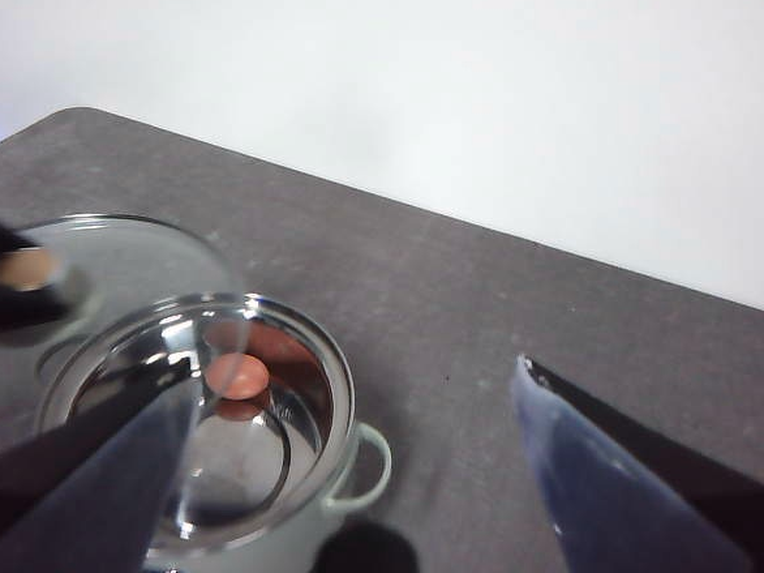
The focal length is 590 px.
how much the gripper must go left-right, up-down and front-back for touching the open pot at (236, 448)?
1: right 10.8 centimetres, then up 28.1 centimetres, then forward 31.9 centimetres
2: left 10.8 centimetres, then up 28.1 centimetres, then forward 31.9 centimetres
3: left 10.8 centimetres, then down 28.1 centimetres, then forward 31.9 centimetres
4: right 10.8 centimetres, then down 28.1 centimetres, then forward 31.9 centimetres
3: left 10.8 centimetres, then down 28.1 centimetres, then forward 31.9 centimetres
Gripper needs to face the reddish-brown egg at (239, 372). What's the shift across and up/down?
1: left 11.1 centimetres, then up 23.0 centimetres
2: right 11.1 centimetres, then down 23.0 centimetres
3: left 11.1 centimetres, then down 23.0 centimetres
4: right 11.1 centimetres, then up 23.0 centimetres
3: left 11.1 centimetres, then down 23.0 centimetres
How far is the reddish-brown egg at (239, 372) from where the picture was taken?
1: 106.4 centimetres
2: 55.6 centimetres
2: 55.6 centimetres
